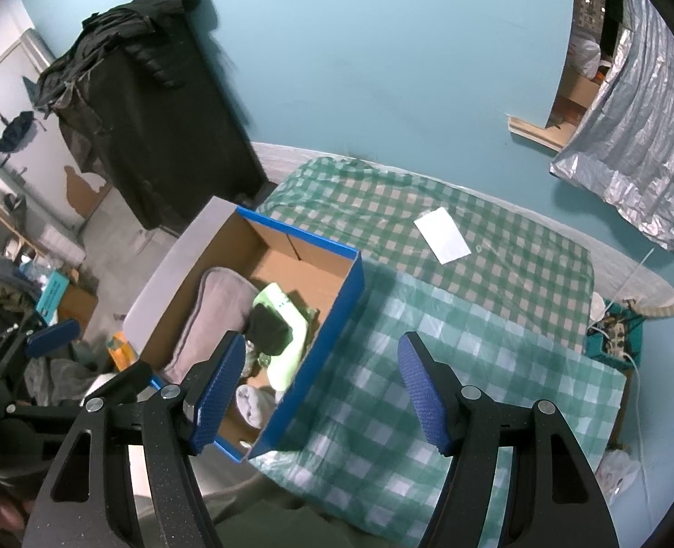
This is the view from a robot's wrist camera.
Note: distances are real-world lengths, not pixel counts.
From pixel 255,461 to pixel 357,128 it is 92.9 cm.
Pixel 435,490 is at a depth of 29.3 cm.
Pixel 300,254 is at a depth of 46.2 cm.
